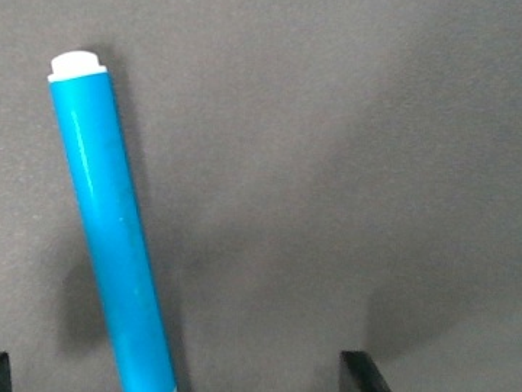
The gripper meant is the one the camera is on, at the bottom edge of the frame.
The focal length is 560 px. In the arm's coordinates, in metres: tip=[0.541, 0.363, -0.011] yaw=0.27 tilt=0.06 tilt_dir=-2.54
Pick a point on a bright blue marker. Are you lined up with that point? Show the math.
Bright blue marker: at (118, 273)
Going straight down, the gripper lands at: (164, 377)
Offset right in the picture ≈ -0.010 m
Offset up in the picture ≈ 0.035 m
Picture right, in the arm's axes = (cos(yaw), sin(yaw)) = (cos(0.27), sin(0.27)) = (0.964, 0.267)
Picture up, in the arm's axes = (-sin(yaw), cos(yaw)) = (-0.267, 0.964)
Move = offset right × picture right + offset up × picture up = -0.010 × (0.964, 0.267) + 0.035 × (-0.267, 0.964) = (-0.019, 0.031) m
New position = tip + move = (0.541, 0.363) + (-0.019, 0.031) = (0.522, 0.394) m
Length of the move = √((-0.019)² + 0.031²) = 0.036 m
Lined up (within 0.02 m)? 0.036 ≥ 0.02, so no
